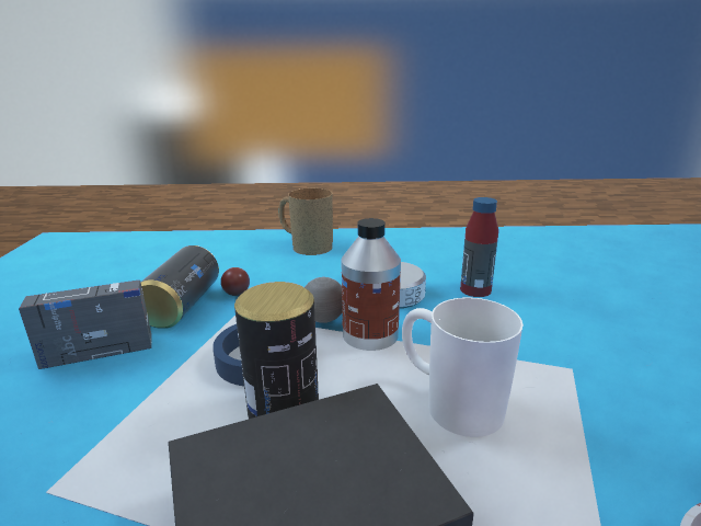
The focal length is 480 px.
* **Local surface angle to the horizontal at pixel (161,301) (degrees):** 90°
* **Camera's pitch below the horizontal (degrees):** 24°
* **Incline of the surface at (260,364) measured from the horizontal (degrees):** 90°
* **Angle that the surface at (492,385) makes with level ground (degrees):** 88°
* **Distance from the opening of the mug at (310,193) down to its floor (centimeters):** 9 centimeters
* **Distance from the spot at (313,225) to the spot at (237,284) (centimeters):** 19 centimeters
